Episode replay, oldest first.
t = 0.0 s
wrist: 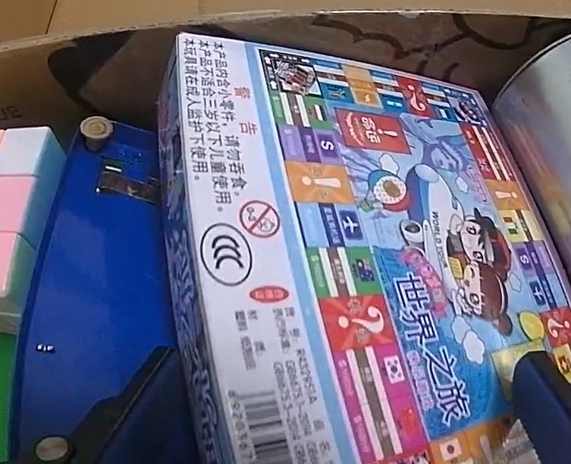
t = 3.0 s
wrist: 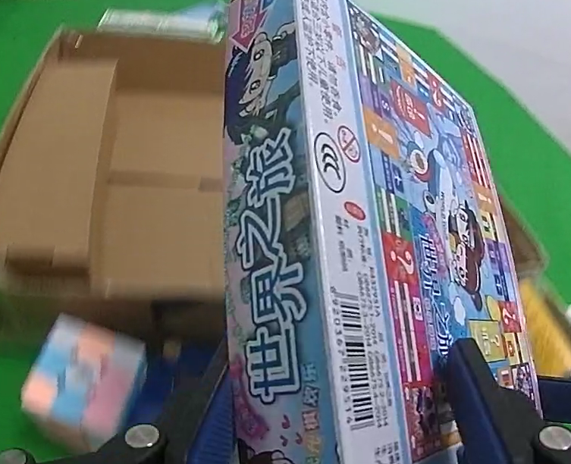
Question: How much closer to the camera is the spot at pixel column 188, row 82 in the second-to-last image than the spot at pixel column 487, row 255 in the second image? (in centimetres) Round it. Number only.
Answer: 4

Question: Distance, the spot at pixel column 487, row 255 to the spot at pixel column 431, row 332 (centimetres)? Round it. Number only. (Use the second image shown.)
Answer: 6

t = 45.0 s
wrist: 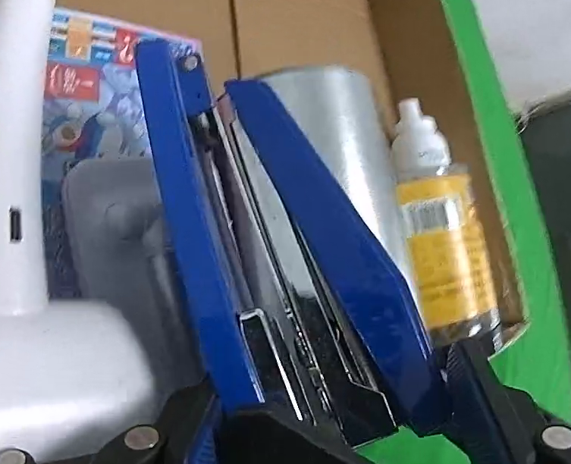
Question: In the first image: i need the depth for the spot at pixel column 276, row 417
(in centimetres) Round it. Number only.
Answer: 9

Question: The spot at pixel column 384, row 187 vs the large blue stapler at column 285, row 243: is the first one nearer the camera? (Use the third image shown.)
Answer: no

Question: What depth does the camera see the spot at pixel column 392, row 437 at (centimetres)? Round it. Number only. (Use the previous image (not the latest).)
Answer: 9

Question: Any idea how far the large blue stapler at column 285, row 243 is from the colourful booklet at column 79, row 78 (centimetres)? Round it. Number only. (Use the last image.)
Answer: 11

